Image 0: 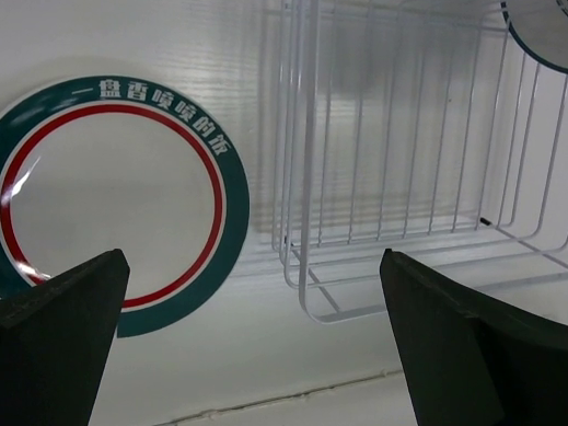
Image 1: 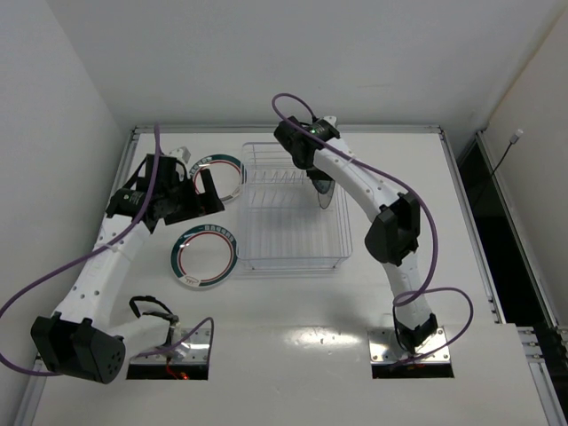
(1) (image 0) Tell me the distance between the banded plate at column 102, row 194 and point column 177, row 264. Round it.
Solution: 3 inches.
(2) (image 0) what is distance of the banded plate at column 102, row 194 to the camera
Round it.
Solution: 12 inches.
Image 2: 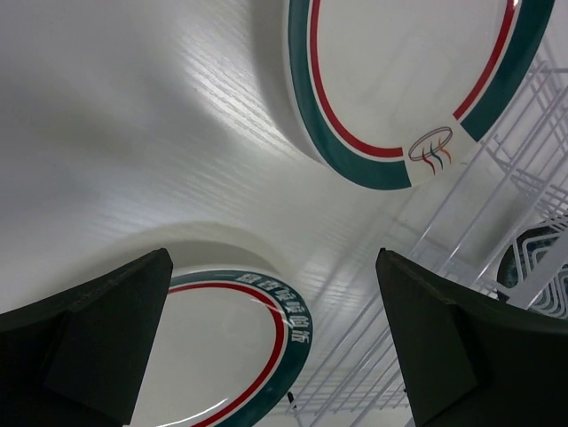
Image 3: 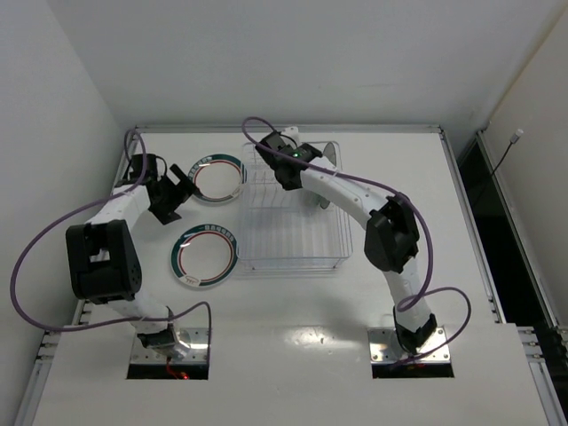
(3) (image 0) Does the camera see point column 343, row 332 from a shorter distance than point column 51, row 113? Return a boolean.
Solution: False
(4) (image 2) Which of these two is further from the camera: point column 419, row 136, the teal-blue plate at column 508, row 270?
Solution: The teal-blue plate at column 508, row 270.
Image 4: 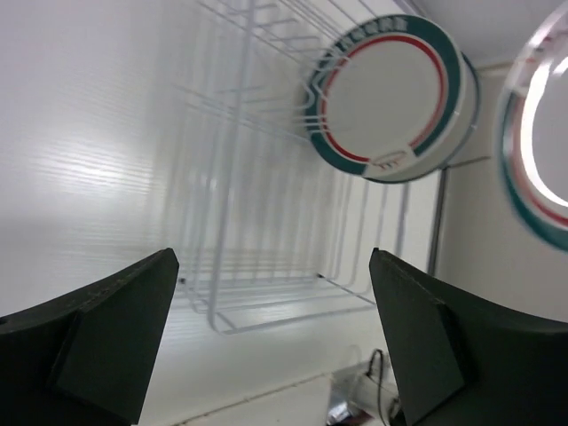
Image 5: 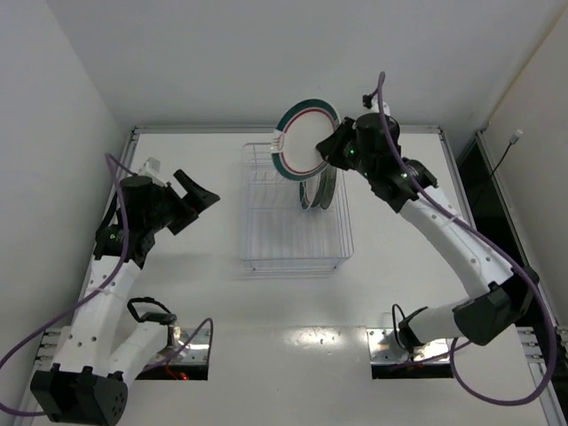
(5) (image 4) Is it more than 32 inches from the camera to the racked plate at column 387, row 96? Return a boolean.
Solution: False
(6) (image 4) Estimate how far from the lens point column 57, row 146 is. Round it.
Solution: 11 inches.
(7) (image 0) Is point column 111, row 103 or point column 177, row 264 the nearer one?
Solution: Point column 111, row 103.
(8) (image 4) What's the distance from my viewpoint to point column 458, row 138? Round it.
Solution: 16 inches.
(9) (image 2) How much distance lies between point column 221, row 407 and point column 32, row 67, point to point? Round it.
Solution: 11 inches.
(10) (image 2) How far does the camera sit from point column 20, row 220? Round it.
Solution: 6 inches.
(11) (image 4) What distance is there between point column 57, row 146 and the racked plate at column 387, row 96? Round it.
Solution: 14 inches.
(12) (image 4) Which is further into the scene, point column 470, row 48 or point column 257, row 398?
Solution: Point column 470, row 48.
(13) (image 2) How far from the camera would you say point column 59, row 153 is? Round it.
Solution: 6 inches.
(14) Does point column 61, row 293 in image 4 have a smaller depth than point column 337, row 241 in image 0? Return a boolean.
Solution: True
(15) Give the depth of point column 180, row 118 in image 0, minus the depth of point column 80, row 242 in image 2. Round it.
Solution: 5 inches.
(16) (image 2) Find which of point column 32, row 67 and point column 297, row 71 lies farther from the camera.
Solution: Point column 297, row 71.
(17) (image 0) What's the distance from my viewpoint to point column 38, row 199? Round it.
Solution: 12 inches.
